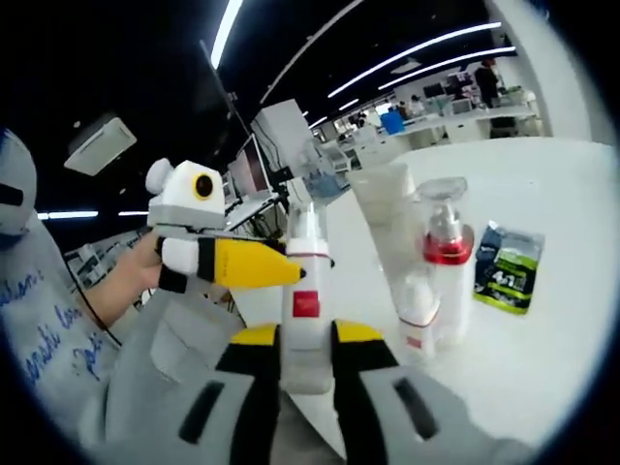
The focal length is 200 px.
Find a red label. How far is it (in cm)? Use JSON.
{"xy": [304, 311], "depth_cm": 10.5}
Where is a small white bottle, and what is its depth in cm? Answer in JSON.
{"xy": [416, 322], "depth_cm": 12.1}
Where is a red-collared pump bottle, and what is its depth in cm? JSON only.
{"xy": [446, 263], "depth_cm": 11.1}
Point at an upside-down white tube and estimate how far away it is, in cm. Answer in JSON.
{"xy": [382, 206], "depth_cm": 14.5}
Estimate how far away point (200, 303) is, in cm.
33.1
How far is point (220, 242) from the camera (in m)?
0.104
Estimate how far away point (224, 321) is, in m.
0.351
